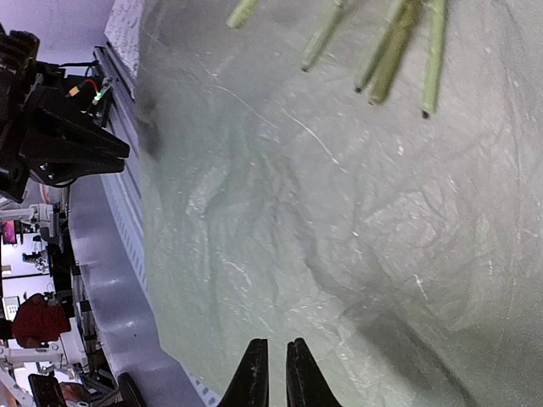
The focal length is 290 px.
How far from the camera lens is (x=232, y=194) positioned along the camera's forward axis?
0.168 meters

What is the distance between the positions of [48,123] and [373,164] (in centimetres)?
21.1

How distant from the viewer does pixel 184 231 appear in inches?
8.05

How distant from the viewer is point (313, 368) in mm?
71

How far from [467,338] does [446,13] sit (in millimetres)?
125

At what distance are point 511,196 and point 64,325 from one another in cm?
283.5

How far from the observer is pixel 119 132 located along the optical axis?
0.333 metres

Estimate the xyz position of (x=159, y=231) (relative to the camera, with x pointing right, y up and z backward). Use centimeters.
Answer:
(-9.6, -2.6, -23.1)

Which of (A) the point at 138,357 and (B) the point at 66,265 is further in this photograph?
(B) the point at 66,265

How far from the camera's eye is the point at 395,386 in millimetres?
99

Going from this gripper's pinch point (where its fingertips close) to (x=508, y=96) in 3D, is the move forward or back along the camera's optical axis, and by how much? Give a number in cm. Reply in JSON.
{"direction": "back", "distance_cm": 2.2}

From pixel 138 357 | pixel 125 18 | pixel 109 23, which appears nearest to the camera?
pixel 138 357

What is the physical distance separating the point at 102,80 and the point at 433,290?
51.5 centimetres

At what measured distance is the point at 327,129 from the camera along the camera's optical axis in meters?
0.124

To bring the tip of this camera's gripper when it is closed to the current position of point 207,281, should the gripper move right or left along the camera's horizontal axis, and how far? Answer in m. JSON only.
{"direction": "left", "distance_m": 0.046}

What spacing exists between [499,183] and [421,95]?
0.143 ft

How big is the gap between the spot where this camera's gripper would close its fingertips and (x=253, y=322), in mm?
67

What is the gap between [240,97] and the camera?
0.534ft

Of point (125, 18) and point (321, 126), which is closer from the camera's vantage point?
point (321, 126)

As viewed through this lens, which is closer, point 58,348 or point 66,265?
point 58,348

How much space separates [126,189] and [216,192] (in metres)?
0.181

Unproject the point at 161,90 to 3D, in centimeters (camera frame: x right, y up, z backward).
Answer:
(-9.2, 9.2, -21.4)

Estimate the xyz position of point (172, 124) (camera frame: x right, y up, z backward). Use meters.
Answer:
(-0.078, 0.060, -0.210)

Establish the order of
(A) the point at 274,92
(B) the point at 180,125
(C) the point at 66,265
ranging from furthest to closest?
(C) the point at 66,265 → (B) the point at 180,125 → (A) the point at 274,92

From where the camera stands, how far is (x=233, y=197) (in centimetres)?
16.7

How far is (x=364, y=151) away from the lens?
0.371ft

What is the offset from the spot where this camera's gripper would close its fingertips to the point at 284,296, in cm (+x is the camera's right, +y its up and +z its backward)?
(0.5, 0.4, -4.8)
